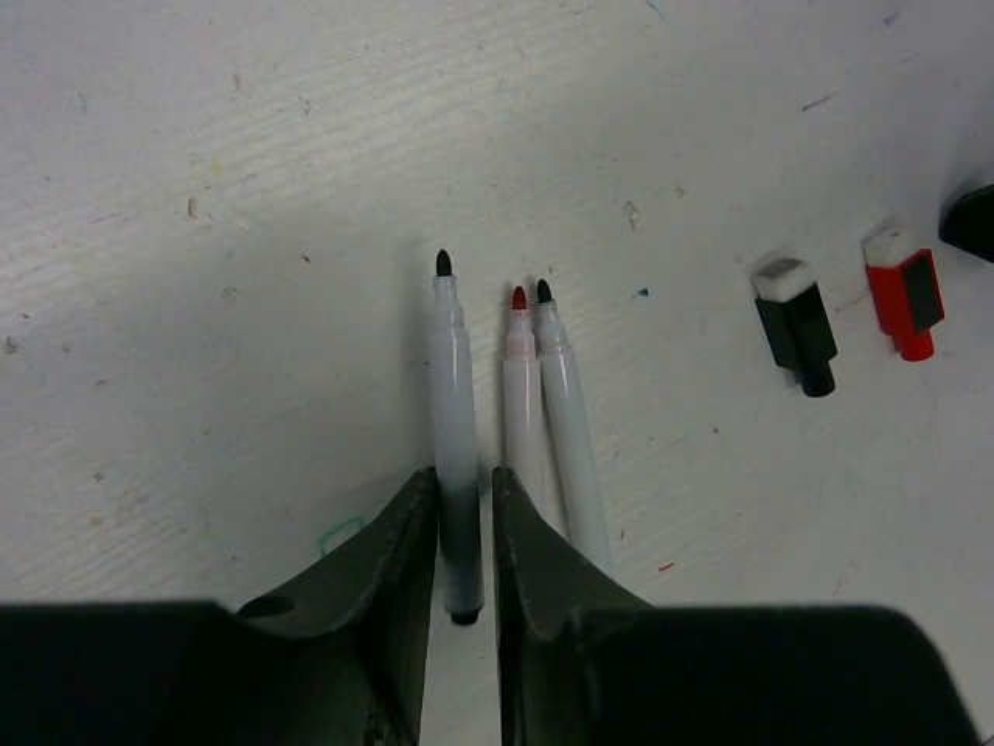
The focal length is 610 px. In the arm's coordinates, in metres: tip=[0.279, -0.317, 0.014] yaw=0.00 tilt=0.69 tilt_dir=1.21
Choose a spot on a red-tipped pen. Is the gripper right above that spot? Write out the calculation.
Red-tipped pen: pixel (522, 390)
Where the gripper would land: (473, 478)
Offset right in the picture: about 0.013 m
Offset up in the picture: about 0.021 m
Picture right, in the arm's axes = (cos(yaw), sin(yaw)) = (cos(0.00), sin(0.00)) = (1.000, 0.000)
Picture up, in the arm's axes = (-sin(yaw), cos(yaw)) = (0.000, 1.000)
Move = offset right * picture right + offset up * picture up = 0.013 * (1.000, 0.000) + 0.021 * (0.000, 1.000) = (0.013, 0.021) m
Target = tip + move = (0.279, -0.317) + (0.013, 0.021) = (0.292, -0.296) m
Distance to move = sqrt(0.013^2 + 0.021^2) = 0.025 m
Lined up (within 0.02 m)? 0.025 >= 0.02, so no
